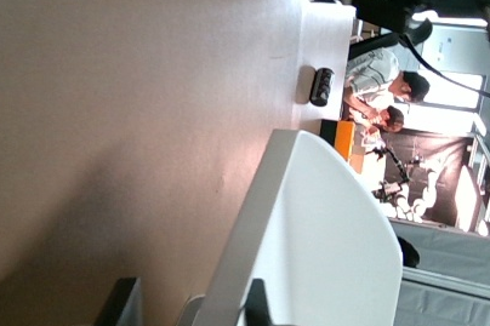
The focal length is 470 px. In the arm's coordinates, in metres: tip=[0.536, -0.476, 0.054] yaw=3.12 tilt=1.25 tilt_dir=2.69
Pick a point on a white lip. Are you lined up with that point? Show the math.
White lip: at (229, 303)
Spot straight below the gripper: (51, 262)
Offset right in the picture ≈ -0.010 m (measured in the arm's xy plane; from this camera angle, the point appears right of the landing spot)
Offset up in the picture ≈ 0.019 m (measured in the arm's xy plane; from this camera angle, the point appears below the landing spot)
Picture right, in the arm's axes = (cos(yaw), sin(yaw)) = (cos(3.12), sin(3.12)) = (-1.000, 0.022)
Picture up, in the arm's axes = (-sin(yaw), cos(yaw)) = (-0.022, -1.000)
Move = offset right × picture right + offset up × picture up = -0.010 × (-1.000, 0.022) + 0.019 × (-0.022, -1.000) = (0.010, -0.019) m
Target = tip + move = (0.536, -0.476) + (0.010, -0.019) = (0.546, -0.495) m
Distance to move = √(0.010² + (-0.019)²) = 0.021 m
Lined up (within 0.02 m)? 0.021 ≥ 0.02, so no
